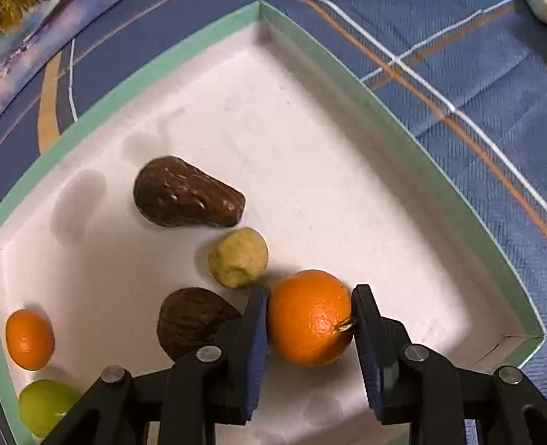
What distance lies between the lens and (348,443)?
0.368 feet

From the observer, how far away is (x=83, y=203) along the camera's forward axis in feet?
0.609

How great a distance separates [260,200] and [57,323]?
15.7cm

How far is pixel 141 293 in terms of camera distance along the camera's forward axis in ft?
0.511

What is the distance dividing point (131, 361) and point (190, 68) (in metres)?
0.176

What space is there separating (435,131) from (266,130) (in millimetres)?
90

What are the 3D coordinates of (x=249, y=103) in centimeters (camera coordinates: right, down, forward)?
(-1.5, -6.8, 17.4)

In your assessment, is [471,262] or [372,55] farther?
[372,55]

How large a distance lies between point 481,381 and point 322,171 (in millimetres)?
114

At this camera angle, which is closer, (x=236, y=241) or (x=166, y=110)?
(x=236, y=241)

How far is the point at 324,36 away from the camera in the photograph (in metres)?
0.178

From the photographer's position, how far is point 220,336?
9.4cm

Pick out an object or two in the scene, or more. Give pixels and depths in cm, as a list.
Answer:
- orange [309,316]: 10.0 cm
- green-rimmed white tray [392,126]: 12.3 cm

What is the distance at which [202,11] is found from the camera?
0.219m

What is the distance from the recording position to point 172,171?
0.449 ft

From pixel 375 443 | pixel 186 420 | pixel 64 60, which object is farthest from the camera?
pixel 64 60

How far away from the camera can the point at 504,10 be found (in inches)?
6.07

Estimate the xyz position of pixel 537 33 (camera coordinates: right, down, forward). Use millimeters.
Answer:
(193, -142, 143)
